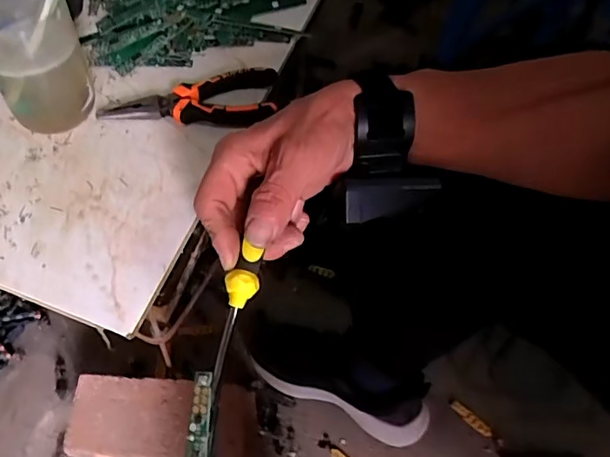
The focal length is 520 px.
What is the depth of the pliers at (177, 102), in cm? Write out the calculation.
Opposite edges: (99, 110), (277, 108)
True size across the line of sight ≈ 16.2 cm
Size in the image = √((277 - 99)² + (110 - 108)²) = 178 px
Depth = focal length × true size / size in the image = 520 × 16.2 / 178 = 47.3 cm
